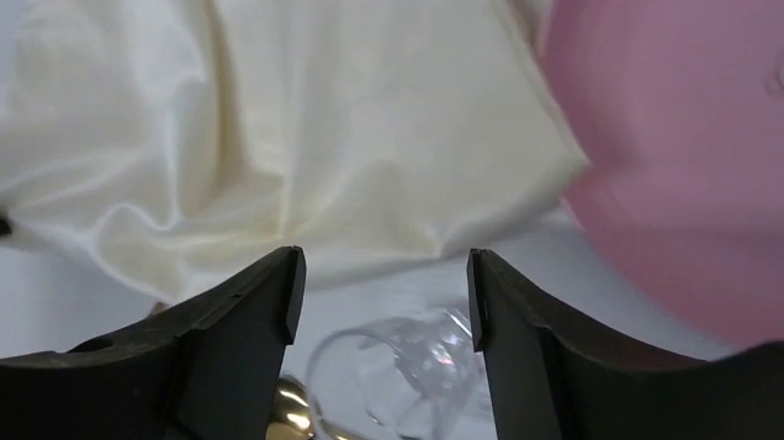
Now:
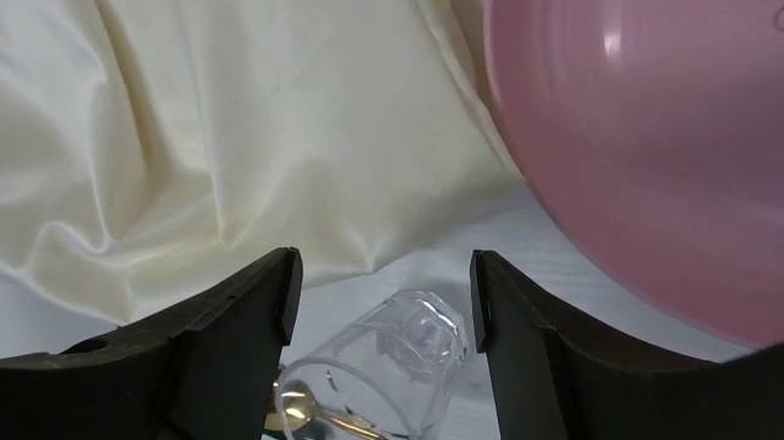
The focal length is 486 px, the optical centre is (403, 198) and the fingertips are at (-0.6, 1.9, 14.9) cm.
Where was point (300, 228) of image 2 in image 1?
[366, 222]
